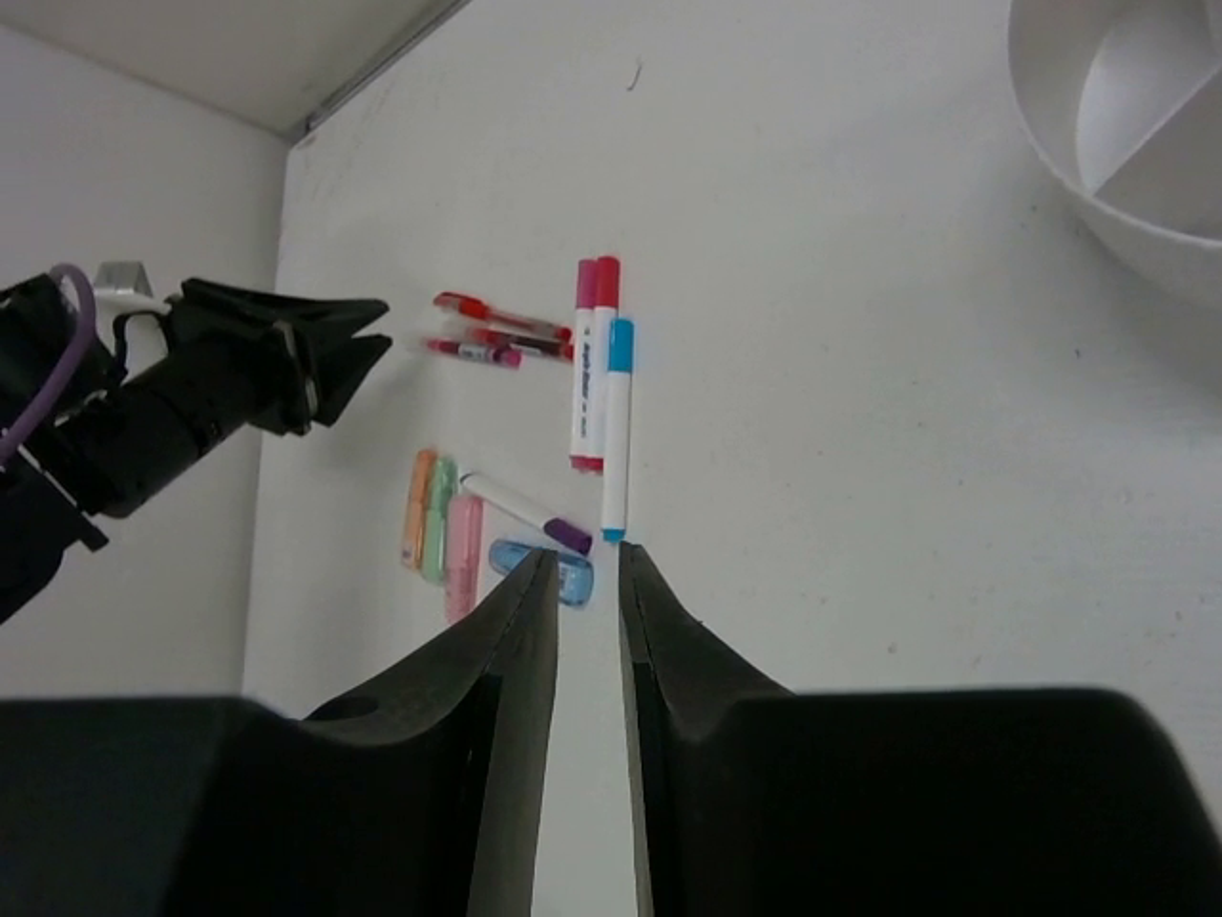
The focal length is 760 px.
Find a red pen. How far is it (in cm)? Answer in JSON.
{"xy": [461, 304], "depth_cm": 52.7}
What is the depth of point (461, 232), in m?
0.55
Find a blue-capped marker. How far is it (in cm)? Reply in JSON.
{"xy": [621, 329], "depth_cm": 41.7}
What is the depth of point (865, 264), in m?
0.33
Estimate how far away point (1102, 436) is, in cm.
25.9
